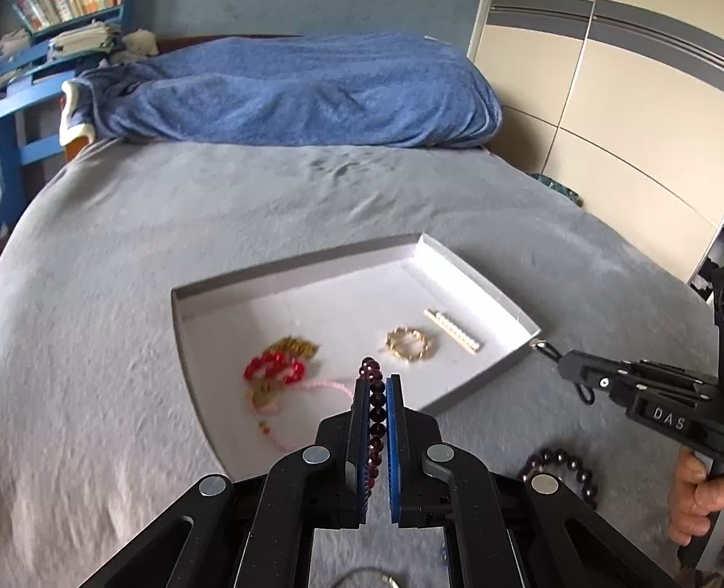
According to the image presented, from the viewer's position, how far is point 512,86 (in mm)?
1442

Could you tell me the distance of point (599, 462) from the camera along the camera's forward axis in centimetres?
21.0

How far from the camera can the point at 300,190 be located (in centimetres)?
54.1

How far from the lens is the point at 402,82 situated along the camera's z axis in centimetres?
91.0

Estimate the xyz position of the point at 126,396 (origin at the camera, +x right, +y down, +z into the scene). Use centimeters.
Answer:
(-18.8, 7.8, 20.9)

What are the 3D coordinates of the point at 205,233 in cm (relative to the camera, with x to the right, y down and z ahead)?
(-20.8, -8.1, 40.7)

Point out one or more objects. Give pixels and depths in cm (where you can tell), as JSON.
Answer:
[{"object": "gold chain bracelet", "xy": [408, 342]}, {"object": "blue blanket", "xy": [292, 94], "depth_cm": 81.0}, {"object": "pale bar-shaped clip", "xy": [453, 331], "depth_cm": 31.9}, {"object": "dark red bead bracelet", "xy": [374, 421]}, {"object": "pink cord", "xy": [317, 384]}, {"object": "tray", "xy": [292, 274], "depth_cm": 32.8}]

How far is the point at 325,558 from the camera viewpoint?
0.151 meters

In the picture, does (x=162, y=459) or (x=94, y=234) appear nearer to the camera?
(x=162, y=459)

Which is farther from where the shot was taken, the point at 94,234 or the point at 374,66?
the point at 374,66

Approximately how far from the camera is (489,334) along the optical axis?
325 millimetres

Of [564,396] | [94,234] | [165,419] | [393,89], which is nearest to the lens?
[165,419]

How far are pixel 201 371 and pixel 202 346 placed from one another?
0.091ft

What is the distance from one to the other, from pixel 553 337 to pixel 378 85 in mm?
930

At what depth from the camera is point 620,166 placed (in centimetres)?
101.5

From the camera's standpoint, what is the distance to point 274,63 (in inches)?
34.75

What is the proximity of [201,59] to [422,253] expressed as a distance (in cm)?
107.2

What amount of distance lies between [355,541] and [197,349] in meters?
0.194
